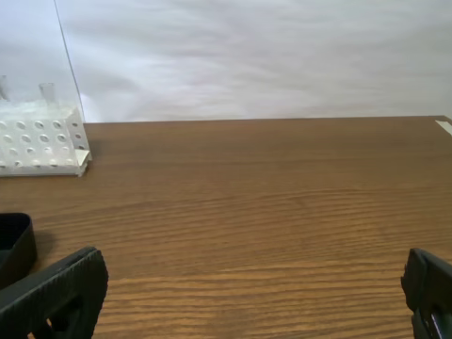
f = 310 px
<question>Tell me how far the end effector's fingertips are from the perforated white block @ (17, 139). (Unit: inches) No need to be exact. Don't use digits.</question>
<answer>Seventeen inches</answer>
